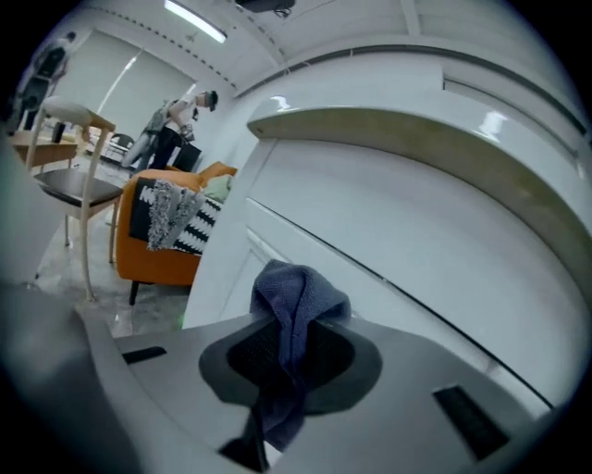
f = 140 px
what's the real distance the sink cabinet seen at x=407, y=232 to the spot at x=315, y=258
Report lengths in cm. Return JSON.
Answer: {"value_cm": 6.7}
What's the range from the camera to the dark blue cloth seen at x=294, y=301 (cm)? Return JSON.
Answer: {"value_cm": 9.0}
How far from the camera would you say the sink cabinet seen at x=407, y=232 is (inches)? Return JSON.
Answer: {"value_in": 2.9}
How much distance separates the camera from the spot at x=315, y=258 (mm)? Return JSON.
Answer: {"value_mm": 108}
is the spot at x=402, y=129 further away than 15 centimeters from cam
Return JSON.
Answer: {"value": false}
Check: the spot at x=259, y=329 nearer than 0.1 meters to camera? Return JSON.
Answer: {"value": true}
